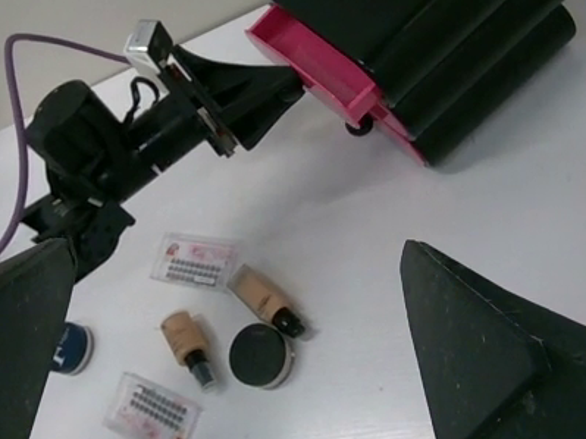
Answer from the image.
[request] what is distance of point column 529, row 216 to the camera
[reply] 541 mm
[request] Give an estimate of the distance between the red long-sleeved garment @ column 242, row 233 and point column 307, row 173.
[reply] No red long-sleeved garment in this image
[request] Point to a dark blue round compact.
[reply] column 71, row 348
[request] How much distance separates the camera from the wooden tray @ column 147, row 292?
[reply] Not found
